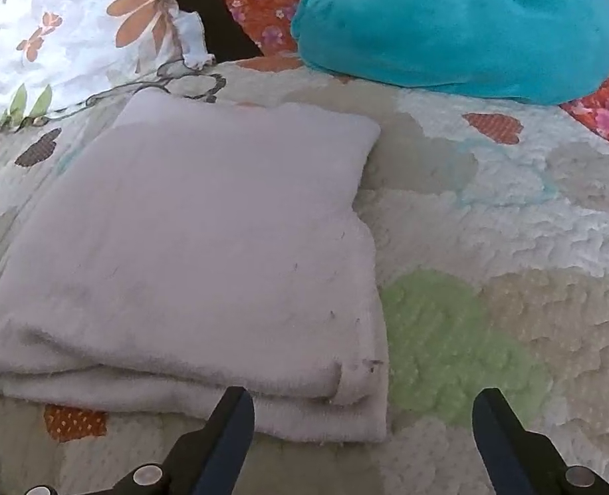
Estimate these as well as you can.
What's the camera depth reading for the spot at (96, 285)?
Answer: I'd say 17.0 cm.
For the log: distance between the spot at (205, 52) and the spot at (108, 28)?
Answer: Approximately 15.0 cm.
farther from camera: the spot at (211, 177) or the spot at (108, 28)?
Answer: The spot at (108, 28) is further.
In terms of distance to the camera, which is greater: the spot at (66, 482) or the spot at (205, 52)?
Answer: It would be the spot at (205, 52).
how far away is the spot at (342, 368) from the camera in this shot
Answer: Estimated at 13.5 cm.
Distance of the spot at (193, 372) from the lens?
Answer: Close to 14.5 cm.
